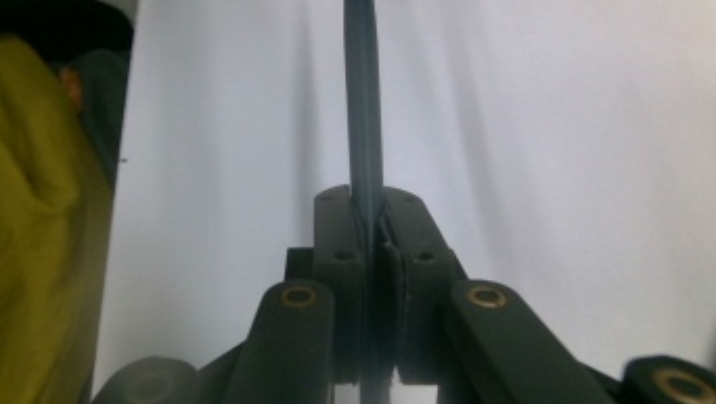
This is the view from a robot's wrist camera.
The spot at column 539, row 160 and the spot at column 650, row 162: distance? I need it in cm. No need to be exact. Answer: Around 4 centimetres.
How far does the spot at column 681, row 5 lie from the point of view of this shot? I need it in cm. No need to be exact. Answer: Around 21 centimetres.
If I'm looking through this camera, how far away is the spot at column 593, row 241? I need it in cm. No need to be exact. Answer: Around 17 centimetres.
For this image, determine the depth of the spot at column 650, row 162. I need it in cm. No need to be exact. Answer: Around 18 centimetres.
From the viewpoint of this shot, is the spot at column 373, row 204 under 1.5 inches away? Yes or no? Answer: No.
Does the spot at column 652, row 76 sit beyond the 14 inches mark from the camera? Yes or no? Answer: No.
